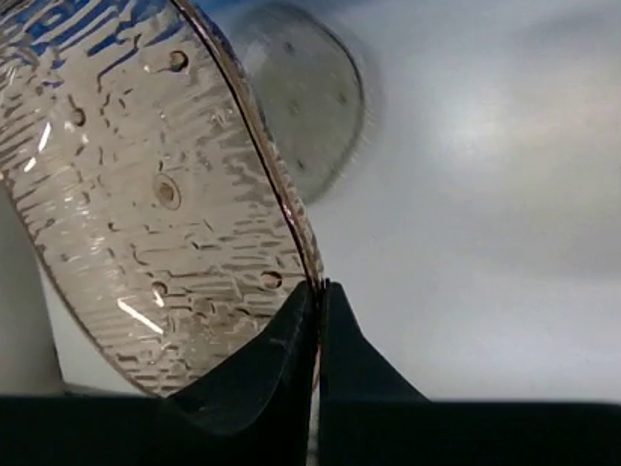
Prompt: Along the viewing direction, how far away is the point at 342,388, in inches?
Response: The depth is 3 inches.

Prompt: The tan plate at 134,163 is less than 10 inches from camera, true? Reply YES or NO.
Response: YES.

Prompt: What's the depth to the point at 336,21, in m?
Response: Roughly 0.42 metres.

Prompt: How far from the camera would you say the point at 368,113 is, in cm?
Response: Roughly 42 centimetres from the viewpoint.

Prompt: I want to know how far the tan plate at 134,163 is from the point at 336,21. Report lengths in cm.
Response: Roughly 28 centimetres in a straight line.

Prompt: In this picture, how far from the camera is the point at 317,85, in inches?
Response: Looks like 17 inches.

